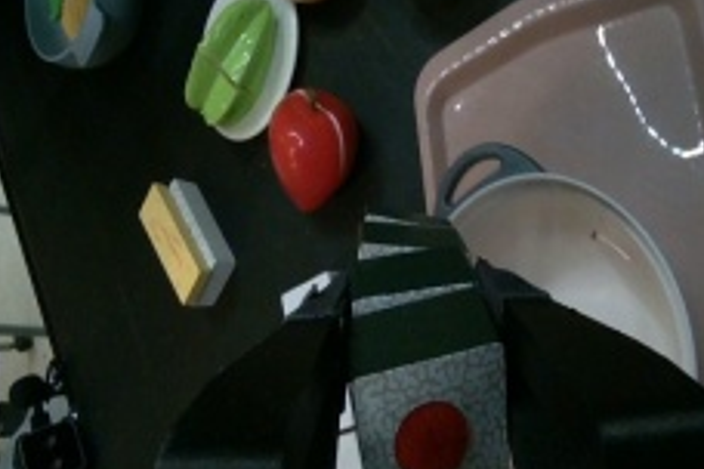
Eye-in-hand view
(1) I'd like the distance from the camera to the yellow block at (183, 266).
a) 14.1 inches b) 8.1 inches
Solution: a
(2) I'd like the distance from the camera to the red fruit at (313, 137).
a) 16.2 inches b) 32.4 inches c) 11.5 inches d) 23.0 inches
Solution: c
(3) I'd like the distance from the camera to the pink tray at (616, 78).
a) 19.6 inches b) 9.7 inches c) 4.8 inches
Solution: b
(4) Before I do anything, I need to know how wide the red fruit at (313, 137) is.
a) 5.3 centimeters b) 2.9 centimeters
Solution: a
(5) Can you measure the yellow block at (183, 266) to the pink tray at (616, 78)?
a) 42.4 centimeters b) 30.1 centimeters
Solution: b
